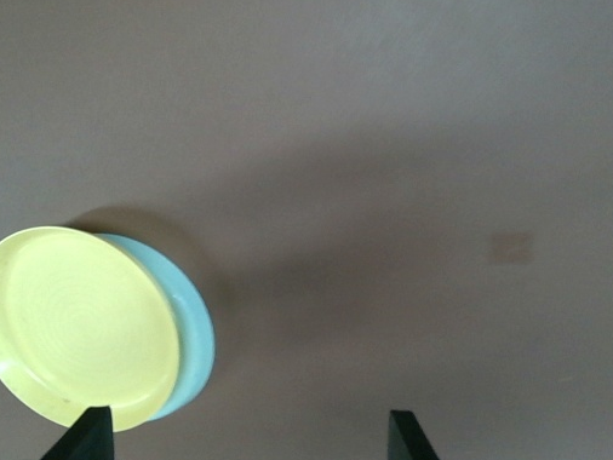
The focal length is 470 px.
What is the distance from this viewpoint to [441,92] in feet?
1.040

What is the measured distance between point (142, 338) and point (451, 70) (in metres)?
0.306

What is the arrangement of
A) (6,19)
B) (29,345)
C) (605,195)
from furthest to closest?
(29,345)
(6,19)
(605,195)

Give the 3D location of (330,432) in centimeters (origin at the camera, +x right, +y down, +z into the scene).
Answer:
(2.1, 17.7, 40.4)

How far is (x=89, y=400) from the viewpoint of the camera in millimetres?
403

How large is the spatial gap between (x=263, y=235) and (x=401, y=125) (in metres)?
0.129

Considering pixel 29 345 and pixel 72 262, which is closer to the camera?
pixel 72 262

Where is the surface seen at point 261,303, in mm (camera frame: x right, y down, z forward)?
(-37, 60, 379)

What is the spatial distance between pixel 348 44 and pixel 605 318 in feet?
0.872

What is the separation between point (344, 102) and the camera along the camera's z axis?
1.075ft

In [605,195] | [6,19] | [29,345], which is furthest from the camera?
[29,345]

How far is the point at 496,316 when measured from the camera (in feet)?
1.158

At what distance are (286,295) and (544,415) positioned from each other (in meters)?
0.224

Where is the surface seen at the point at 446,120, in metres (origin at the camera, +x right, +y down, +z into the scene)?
(0.094, -0.073, 0.321)

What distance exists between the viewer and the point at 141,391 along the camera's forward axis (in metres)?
0.389

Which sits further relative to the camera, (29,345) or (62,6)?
(29,345)

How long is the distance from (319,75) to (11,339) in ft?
1.123

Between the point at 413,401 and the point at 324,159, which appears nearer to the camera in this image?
the point at 324,159

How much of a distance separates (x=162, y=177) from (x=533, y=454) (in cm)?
37.2

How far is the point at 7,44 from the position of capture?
0.352 m

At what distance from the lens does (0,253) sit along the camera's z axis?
0.359 meters

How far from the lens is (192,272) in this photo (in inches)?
15.02

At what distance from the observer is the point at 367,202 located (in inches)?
13.56
